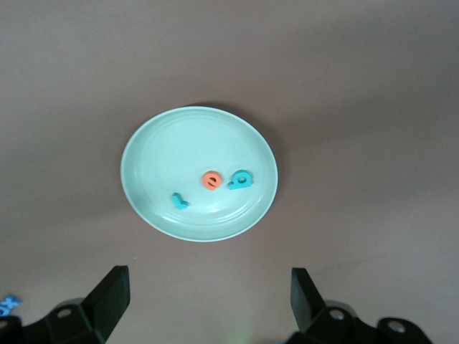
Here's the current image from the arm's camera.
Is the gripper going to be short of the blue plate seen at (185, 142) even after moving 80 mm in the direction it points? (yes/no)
yes
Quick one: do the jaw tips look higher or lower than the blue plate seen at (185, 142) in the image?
lower
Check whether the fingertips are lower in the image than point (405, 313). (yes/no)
no
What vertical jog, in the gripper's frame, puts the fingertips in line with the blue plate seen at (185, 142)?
up: 76 mm
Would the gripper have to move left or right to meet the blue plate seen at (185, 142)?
left
